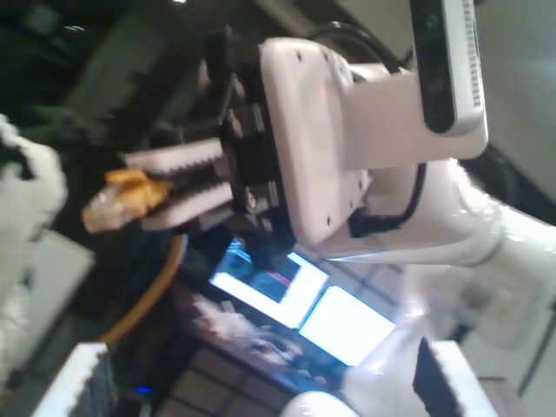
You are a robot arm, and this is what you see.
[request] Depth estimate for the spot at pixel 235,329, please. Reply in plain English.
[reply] Roughly 224 centimeters from the viewpoint.
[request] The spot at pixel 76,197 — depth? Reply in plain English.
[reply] Roughly 264 centimeters from the viewpoint.
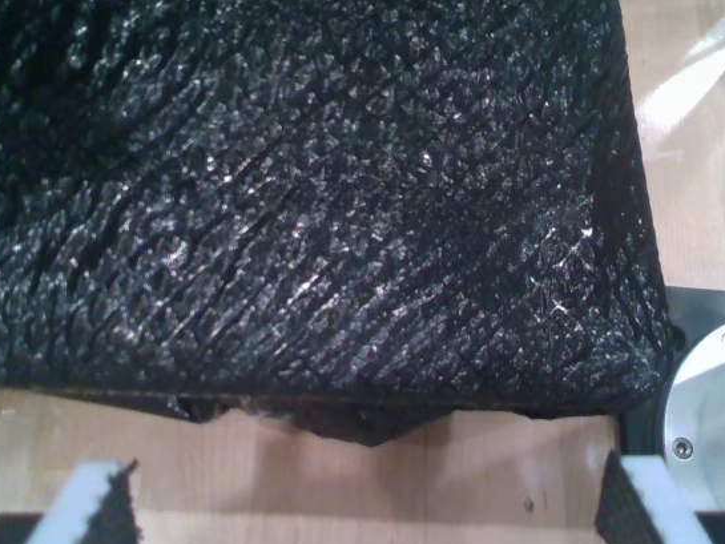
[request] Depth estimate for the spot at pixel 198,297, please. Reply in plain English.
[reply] Roughly 24 centimeters from the viewpoint.
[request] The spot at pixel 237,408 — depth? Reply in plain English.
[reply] Roughly 33 centimeters from the viewpoint.
